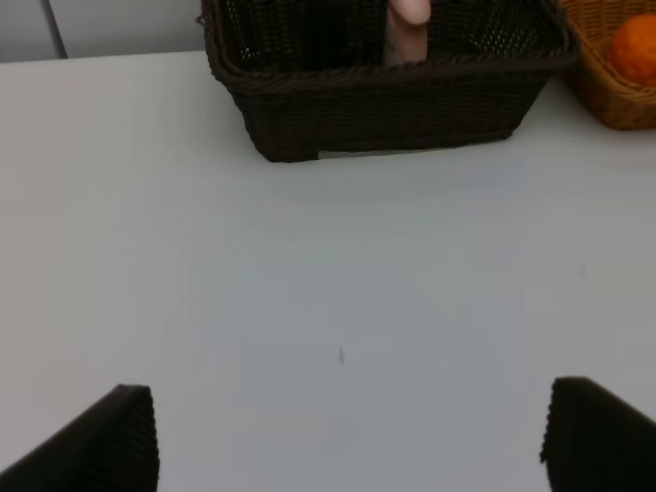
Depth comparison of the spot at pixel (480, 247) and the spot at pixel (235, 119): the farther is the spot at pixel (235, 119).
Depth comparison of the spot at pixel (92, 296) and the spot at pixel (562, 130): the farther is the spot at pixel (562, 130).
Seen from the camera, the spot at pixel (202, 295) lies at a depth of 17.9 in.
From the lens, the spot at pixel (626, 328) is about 17.6 in away.
As the crow flies, the spot at pixel (235, 119) to the spot at pixel (23, 275) is 9.1 in.
The segment joining the spot at pixel (626, 328) and the spot at pixel (202, 295) has a length of 12.0 in.
